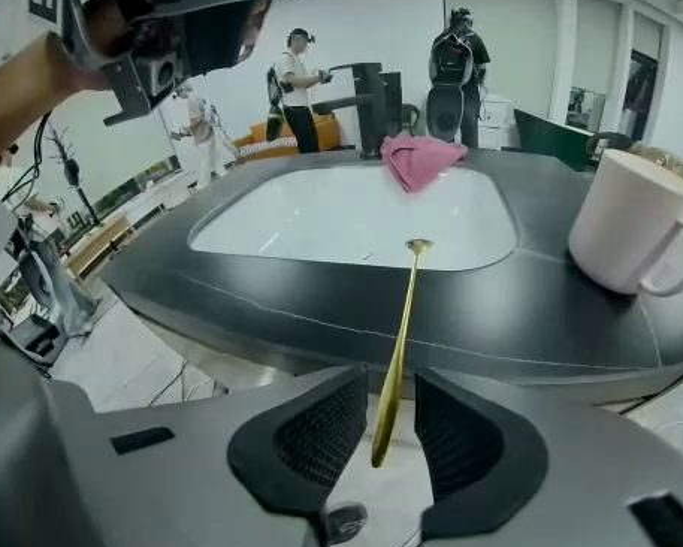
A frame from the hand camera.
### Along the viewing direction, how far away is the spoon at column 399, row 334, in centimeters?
12.9

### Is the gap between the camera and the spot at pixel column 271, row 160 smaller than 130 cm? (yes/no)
yes

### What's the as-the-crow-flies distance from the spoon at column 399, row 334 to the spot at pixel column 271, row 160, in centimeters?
61.3

